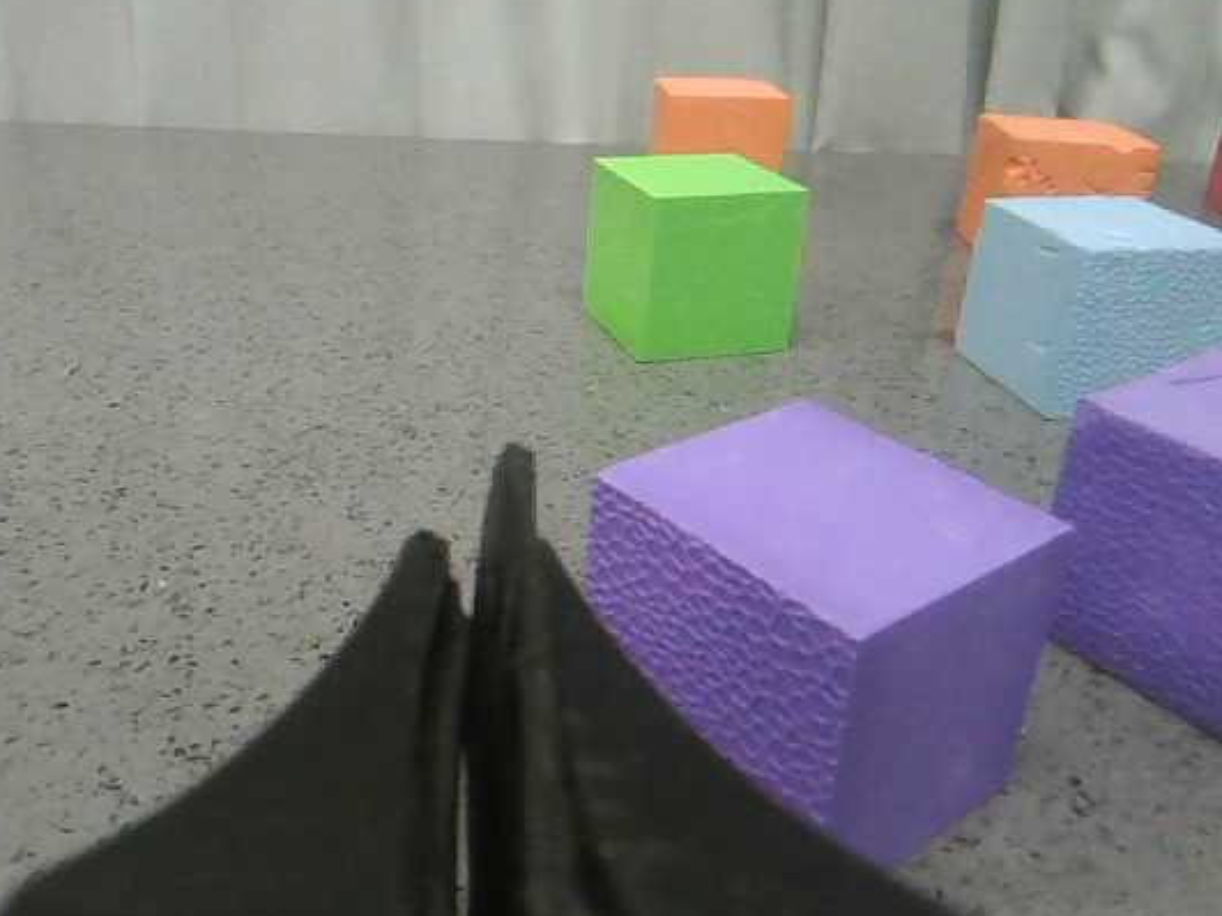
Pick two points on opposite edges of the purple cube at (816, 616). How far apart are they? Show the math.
Physical size ~ 8.6 cm
Edge pixels: (593, 507), (1021, 717)
Size in pixels = sqrt((1021 - 593)**2 + (717 - 507)**2) = 477 px
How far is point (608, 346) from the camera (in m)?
0.421
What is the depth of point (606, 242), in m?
0.430
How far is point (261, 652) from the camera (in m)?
0.250
